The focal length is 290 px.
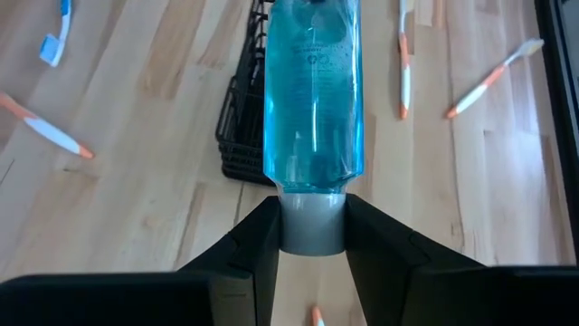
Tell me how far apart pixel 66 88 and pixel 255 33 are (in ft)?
0.659

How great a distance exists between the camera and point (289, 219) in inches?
3.72

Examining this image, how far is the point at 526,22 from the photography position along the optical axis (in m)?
0.411

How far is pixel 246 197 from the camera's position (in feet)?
0.936

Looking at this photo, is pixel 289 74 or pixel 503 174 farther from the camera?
pixel 503 174

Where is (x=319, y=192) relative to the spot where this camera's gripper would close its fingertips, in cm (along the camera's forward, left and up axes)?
(-1.6, 0.0, 0.8)

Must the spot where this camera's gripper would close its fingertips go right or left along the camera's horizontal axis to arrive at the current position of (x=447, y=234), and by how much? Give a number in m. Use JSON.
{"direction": "right", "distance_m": 0.153}

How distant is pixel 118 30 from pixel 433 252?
379mm

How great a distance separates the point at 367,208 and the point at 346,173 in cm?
1.3

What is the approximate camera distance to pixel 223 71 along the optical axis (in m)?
0.325

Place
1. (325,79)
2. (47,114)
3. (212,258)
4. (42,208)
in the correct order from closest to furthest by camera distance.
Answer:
(212,258) < (325,79) < (42,208) < (47,114)

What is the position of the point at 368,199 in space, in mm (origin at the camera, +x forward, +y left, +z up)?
(300, -83, -41)

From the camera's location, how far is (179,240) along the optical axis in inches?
10.46

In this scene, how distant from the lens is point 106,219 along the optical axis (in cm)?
26.3

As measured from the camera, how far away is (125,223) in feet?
0.865

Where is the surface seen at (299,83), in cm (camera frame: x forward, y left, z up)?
(9.4, -0.4, 2.4)

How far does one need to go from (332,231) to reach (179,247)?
211 mm

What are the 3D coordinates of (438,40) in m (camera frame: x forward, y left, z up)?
(0.379, -0.196, 0.155)

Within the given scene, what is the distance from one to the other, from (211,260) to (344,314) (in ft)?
0.798

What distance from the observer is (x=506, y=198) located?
32.0 cm

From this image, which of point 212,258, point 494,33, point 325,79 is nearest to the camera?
point 212,258

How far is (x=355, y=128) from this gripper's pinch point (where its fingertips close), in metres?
0.034

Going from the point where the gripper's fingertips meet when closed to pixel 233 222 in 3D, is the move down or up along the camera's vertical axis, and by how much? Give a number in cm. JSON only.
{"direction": "down", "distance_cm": 4.0}

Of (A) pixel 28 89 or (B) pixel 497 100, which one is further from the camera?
(B) pixel 497 100

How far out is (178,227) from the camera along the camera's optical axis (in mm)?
269

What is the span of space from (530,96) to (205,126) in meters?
0.400

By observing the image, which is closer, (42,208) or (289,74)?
(289,74)
